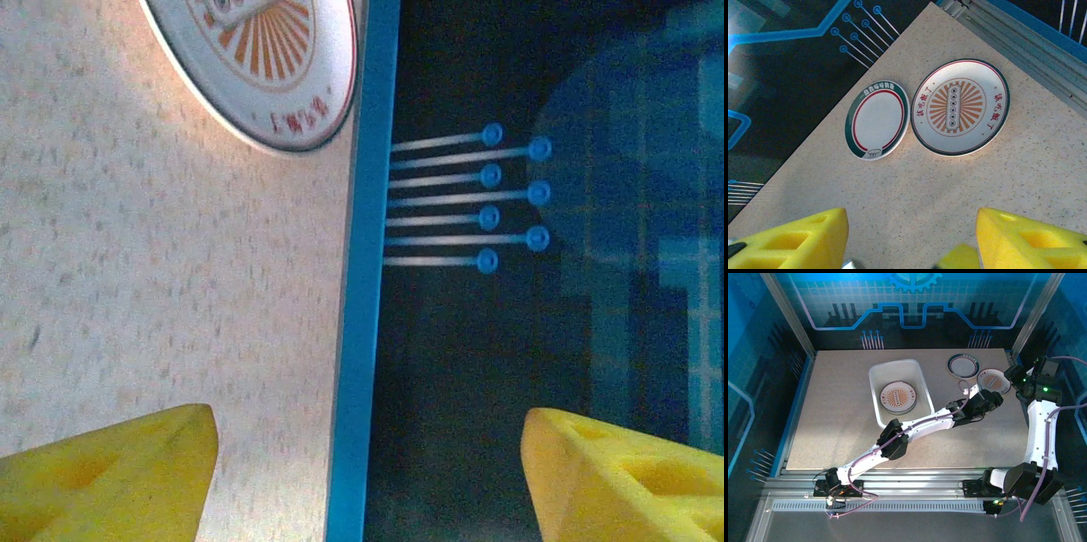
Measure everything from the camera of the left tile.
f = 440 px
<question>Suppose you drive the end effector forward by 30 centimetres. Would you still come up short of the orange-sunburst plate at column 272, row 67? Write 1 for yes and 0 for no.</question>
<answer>0</answer>
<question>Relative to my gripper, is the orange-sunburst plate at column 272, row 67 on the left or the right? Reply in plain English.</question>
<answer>The orange-sunburst plate at column 272, row 67 is positioned to the gripper's left.</answer>
